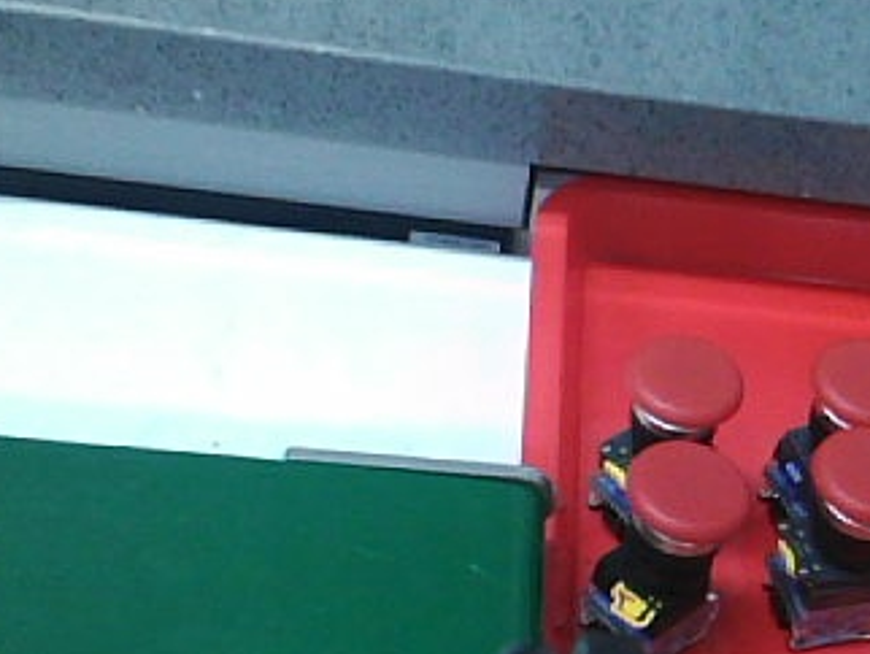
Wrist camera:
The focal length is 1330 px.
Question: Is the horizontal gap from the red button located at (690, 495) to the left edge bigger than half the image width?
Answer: yes

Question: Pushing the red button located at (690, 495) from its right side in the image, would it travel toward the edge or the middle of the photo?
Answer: the middle

